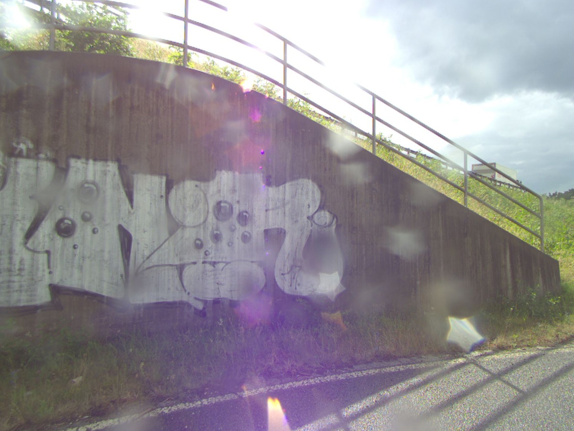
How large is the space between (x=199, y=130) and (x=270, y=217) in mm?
1714

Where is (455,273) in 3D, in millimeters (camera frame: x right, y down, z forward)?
(3264, 1077, 7618)

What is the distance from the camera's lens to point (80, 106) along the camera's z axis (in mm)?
4870

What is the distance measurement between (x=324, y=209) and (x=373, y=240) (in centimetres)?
112

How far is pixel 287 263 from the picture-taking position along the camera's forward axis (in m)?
6.29

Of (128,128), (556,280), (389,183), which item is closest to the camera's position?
(128,128)

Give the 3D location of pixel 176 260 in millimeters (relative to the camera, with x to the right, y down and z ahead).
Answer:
(-1603, 626, 5451)

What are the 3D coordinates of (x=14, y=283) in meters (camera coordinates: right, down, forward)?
(-3.23, 0.77, 4.36)

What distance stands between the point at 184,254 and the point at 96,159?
172 cm

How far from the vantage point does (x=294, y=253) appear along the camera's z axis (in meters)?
6.31

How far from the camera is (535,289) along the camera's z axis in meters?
8.06

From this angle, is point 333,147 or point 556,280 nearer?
point 333,147

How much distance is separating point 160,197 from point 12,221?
1.79 meters

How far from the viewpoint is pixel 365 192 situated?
6.98 meters

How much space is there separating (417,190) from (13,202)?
21.4ft

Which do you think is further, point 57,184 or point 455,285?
point 455,285

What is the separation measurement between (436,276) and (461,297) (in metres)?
0.66

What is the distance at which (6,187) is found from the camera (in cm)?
439

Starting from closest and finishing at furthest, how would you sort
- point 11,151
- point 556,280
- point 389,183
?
1. point 11,151
2. point 389,183
3. point 556,280

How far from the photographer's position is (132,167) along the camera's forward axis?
17.1 ft

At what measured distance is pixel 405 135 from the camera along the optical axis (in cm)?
761

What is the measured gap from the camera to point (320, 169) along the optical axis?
665 cm
